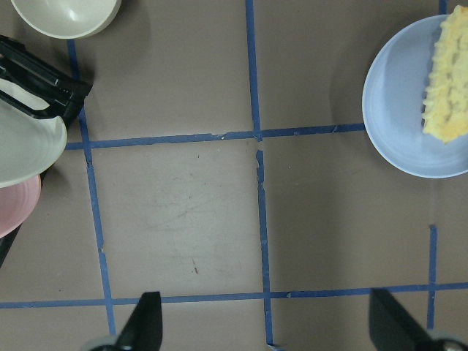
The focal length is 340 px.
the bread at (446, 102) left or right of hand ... right
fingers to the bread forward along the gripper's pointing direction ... 30 cm
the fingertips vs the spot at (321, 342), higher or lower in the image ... higher
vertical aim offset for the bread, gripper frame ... up 12 cm
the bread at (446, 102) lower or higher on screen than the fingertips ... higher
